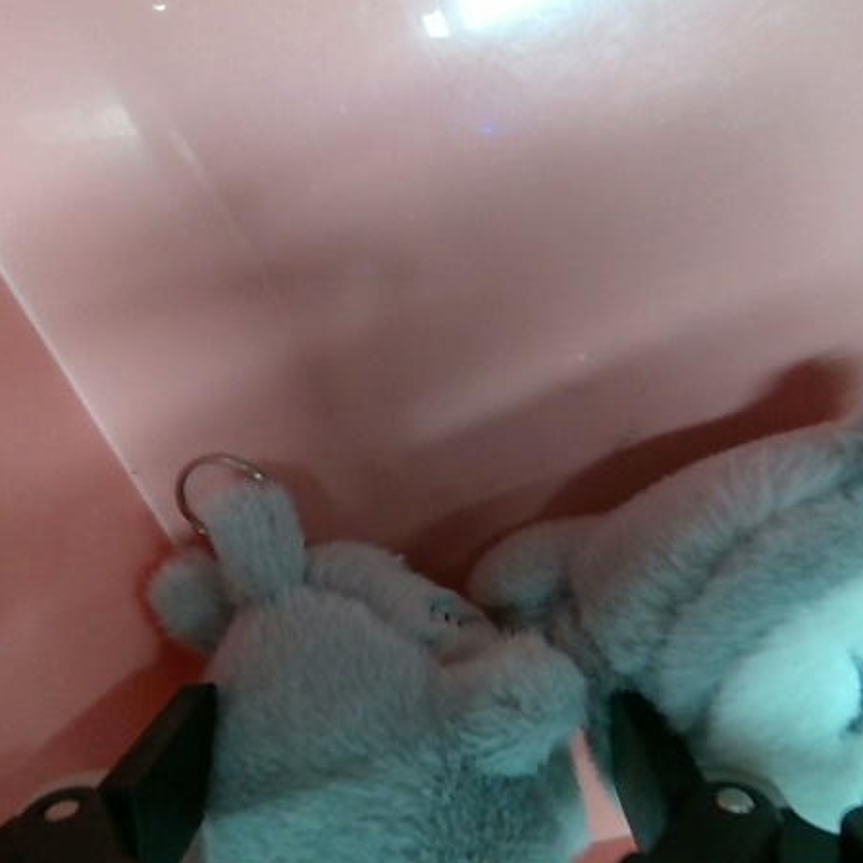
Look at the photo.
Prompt: How far do I shift left or right to line up with the pink bin at pixel (420, 195), in cm? Format: JSON Count right as positive.
Response: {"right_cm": 0.2}

